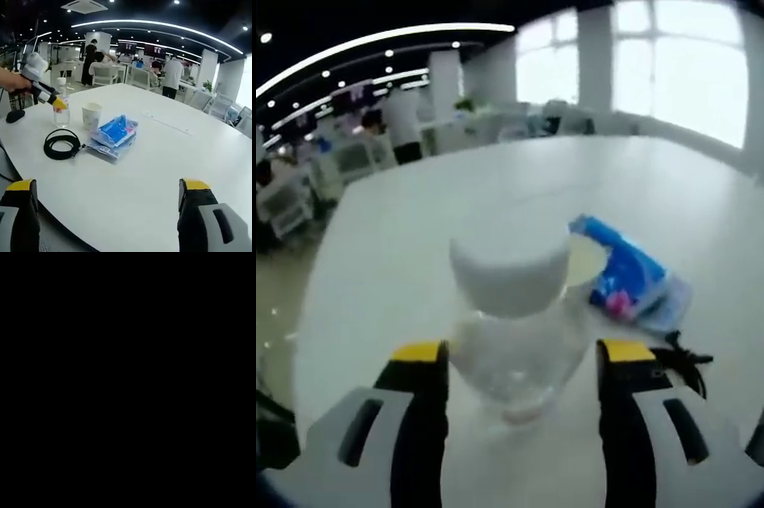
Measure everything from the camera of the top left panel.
<question>Distance from camera: which is greater, the blue packet at [116, 134] or the surface at [175, 66]?
Options: the surface at [175, 66] | the blue packet at [116, 134]</question>
<answer>the surface at [175, 66]</answer>
<question>Estimate the distance between the camera and the surface at [186, 189].
Options: 8.4 cm | 24.0 cm | 14.2 cm</question>
<answer>8.4 cm</answer>
<question>Is it the case that the bottle at [61, 112] is closer to the camera than the surface at [45, 172]?
Options: No | Yes</question>
<answer>No</answer>
<question>depth from camera for the white paper cup at [91, 115]
Options: 19.8 cm | 40.8 cm | 9.6 cm | 84.0 cm</question>
<answer>40.8 cm</answer>
<question>Report the depth value at the surface at [33, 173].
Options: 22.4 cm | 37.3 cm | 13.5 cm</question>
<answer>22.4 cm</answer>
<question>From where this photo was taken, how far away is the surface at [77, 195]?
Options: 34.8 cm | 21.8 cm | 88.3 cm | 55.4 cm</question>
<answer>21.8 cm</answer>
